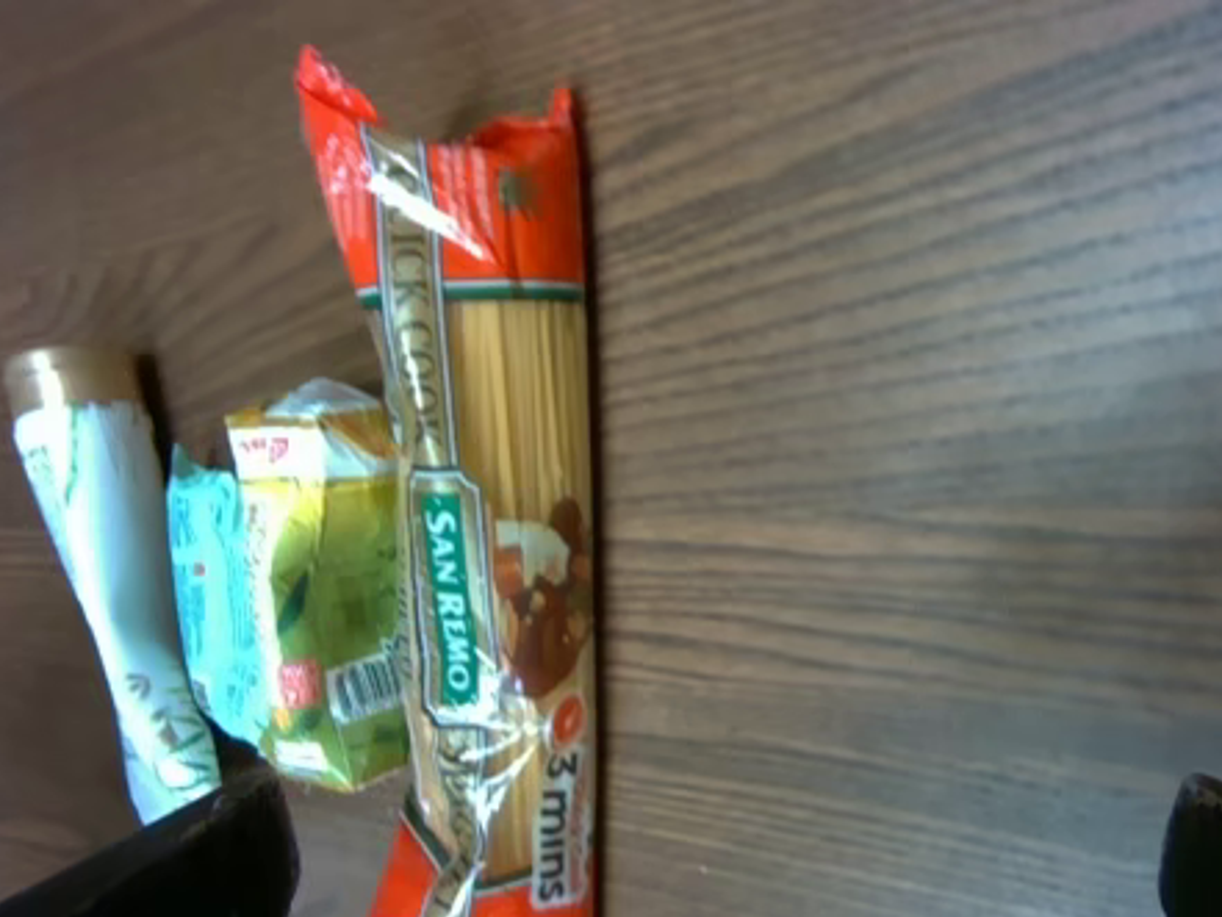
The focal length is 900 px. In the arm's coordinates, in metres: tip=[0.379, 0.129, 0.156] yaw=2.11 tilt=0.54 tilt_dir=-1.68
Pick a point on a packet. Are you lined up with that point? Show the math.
Packet: pixel (308, 441)
Spot straight below the gripper: (992, 562)
Error right in the picture: about -0.206 m
Error up in the picture: about 0.029 m
Picture right, in the arm's axes = (cos(yaw), sin(yaw)) = (cos(2.11), sin(2.11)) = (-0.513, 0.858)
Picture up, in the arm's axes = (-sin(yaw), cos(yaw)) = (-0.858, -0.513)
Move = error right * picture right + error up * picture up = -0.206 * (-0.513, 0.858) + 0.029 * (-0.858, -0.513) = (0.081, -0.192) m
Target = tip + move = (0.379, 0.129) + (0.081, -0.192) = (0.460, -0.063) m
Length of the move = sqrt(0.081^2 + (-0.192)^2) = 0.208 m
Lined up (within 0.02 m)? 0.208 >= 0.02, so no
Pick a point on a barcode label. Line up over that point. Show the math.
Barcode label: pixel (364, 680)
Spot straight below the gripper: (992, 562)
Error right in the picture: about -0.205 m
Error up in the picture: about -0.054 m
Picture right, in the arm's axes = (cos(yaw), sin(yaw)) = (cos(2.11), sin(2.11)) = (-0.513, 0.858)
Picture up, in the arm's axes = (-sin(yaw), cos(yaw)) = (-0.858, -0.513)
Move = error right * picture right + error up * picture up = -0.205 * (-0.513, 0.858) + (-0.054) * (-0.858, -0.513) = (0.151, -0.148) m
Target = tip + move = (0.379, 0.129) + (0.151, -0.148) = (0.530, -0.019) m
Length of the move = sqrt(0.151^2 + (-0.148)^2) = 0.211 m
Lined up already (within 0.02 m)? 0.211 >= 0.02, so no
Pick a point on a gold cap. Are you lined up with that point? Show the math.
Gold cap: pixel (56, 375)
Spot straight below the gripper: (992, 562)
Error right in the picture: about -0.371 m
Error up in the picture: about 0.053 m
Picture right, in the arm's axes = (cos(yaw), sin(yaw)) = (cos(2.11), sin(2.11)) = (-0.513, 0.858)
Picture up, in the arm's axes = (-sin(yaw), cos(yaw)) = (-0.858, -0.513)
Move = error right * picture right + error up * picture up = -0.371 * (-0.513, 0.858) + 0.053 * (-0.858, -0.513) = (0.145, -0.346) m
Target = tip + move = (0.379, 0.129) + (0.145, -0.346) = (0.524, -0.217) m
Length of the move = sqrt(0.145^2 + (-0.346)^2) = 0.375 m
Lined up (within 0.02 m)? 0.375 >= 0.02, so no
